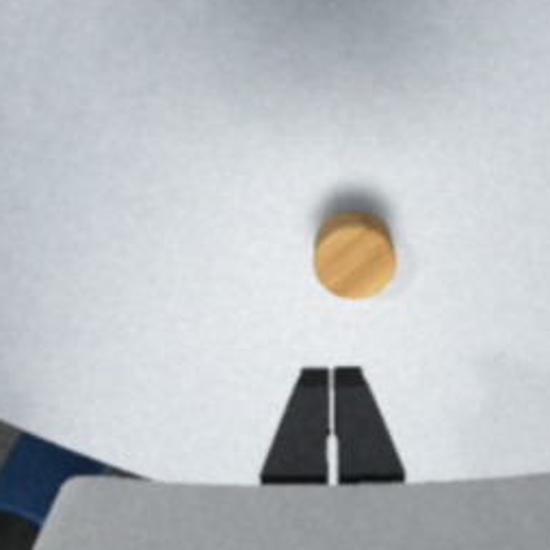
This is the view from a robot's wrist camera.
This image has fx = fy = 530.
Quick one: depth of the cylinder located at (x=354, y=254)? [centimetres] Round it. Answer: 23 centimetres, roughly.
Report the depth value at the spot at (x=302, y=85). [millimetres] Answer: I'd say 215 millimetres.
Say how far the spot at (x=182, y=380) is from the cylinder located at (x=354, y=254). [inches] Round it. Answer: About 5 inches, straight-line.
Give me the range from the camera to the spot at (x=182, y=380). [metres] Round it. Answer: Somewhere near 0.29 metres.
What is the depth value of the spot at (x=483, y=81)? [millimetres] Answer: Depth: 205 millimetres.
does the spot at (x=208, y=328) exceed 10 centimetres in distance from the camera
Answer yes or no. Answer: yes
